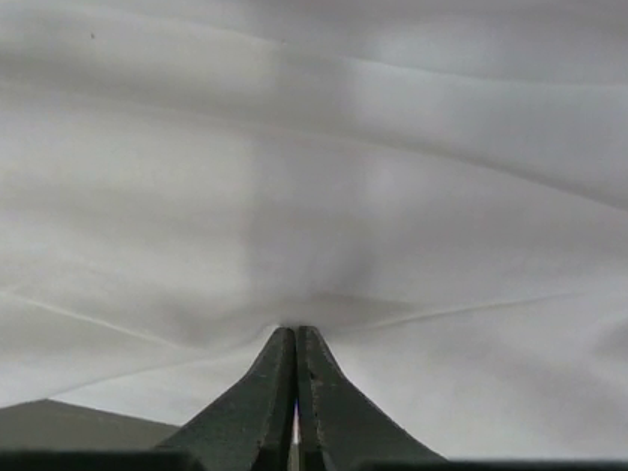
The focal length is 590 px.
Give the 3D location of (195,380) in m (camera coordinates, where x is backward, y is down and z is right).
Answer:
(-0.180, 0.045, -0.037)

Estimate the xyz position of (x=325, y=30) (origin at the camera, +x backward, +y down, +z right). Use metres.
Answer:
(-0.129, -0.045, 0.002)

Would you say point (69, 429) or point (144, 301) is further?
point (69, 429)

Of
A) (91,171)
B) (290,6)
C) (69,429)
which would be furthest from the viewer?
(69,429)

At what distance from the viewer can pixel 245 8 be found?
0.422ft

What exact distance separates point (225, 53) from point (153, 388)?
0.11 meters

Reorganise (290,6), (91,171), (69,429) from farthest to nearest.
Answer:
1. (69,429)
2. (91,171)
3. (290,6)

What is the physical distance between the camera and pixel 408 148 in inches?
5.55

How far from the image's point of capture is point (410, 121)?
138mm

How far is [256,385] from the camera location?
0.10m

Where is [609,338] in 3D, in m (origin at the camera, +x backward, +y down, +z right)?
(-0.146, 0.026, 0.074)

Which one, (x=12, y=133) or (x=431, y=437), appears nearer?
(x=12, y=133)

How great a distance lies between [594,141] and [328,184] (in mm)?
63

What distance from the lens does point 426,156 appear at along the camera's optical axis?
141 mm

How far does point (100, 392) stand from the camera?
0.19 m

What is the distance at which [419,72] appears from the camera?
132mm

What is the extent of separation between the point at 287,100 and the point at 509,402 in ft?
0.32

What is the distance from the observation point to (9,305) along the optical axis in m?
0.16

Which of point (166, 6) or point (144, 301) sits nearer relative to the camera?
point (166, 6)

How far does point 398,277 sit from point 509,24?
6.3 cm

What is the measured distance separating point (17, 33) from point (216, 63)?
1.77 inches

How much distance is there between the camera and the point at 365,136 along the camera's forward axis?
0.14 m
